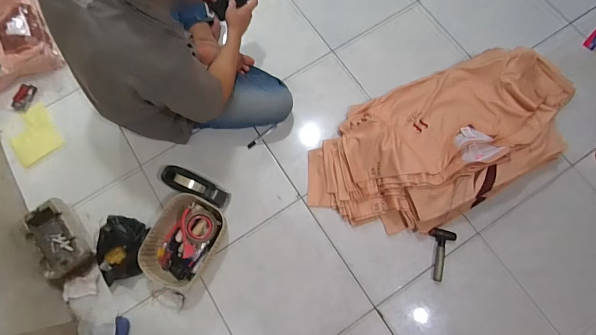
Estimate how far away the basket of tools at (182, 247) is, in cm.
103.2
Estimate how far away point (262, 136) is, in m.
1.16
